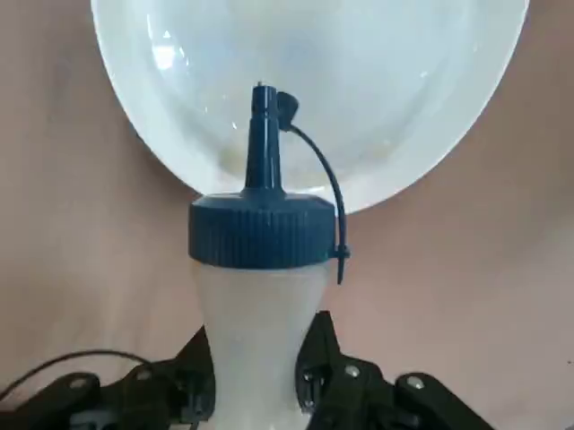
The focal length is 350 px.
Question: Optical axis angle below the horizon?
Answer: 52 degrees.

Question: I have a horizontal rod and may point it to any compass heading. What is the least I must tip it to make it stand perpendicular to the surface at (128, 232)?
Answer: 90 degrees.

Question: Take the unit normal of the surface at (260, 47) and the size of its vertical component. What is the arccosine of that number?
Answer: 2 degrees.

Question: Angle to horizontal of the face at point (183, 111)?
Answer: 34 degrees.

